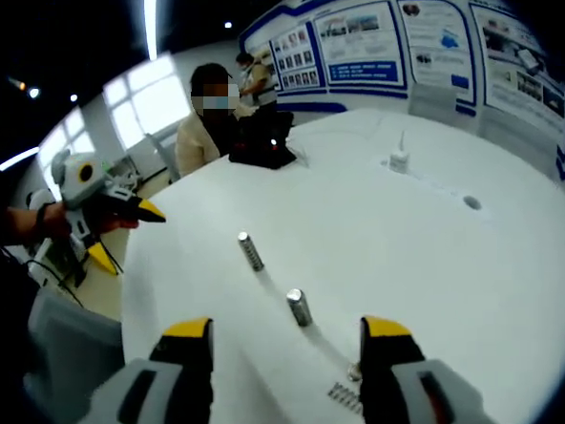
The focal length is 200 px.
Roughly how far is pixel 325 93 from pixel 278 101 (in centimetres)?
132.3

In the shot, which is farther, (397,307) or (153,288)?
(153,288)

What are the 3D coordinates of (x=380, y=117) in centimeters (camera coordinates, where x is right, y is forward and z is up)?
(41.3, 72.0, 41.1)

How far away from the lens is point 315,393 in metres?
0.117

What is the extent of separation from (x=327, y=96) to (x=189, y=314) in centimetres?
298.6

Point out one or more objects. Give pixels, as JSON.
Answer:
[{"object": "loose spring", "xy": [343, 395]}]

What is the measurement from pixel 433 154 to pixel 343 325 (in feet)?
1.588

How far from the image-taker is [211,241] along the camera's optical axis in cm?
31.8

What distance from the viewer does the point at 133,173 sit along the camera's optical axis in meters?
2.076

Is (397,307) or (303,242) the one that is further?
(303,242)

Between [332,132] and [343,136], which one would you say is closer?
[343,136]

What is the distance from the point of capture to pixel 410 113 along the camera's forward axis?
132.9 cm

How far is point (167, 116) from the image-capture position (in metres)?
3.301

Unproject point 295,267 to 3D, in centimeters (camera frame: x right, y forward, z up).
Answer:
(1.6, 23.8, -6.8)

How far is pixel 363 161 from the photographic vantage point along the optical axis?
1.375ft

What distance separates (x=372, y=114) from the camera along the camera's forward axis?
2.613 feet

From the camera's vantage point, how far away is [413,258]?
0.660ft

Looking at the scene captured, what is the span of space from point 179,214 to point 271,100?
2.156 metres
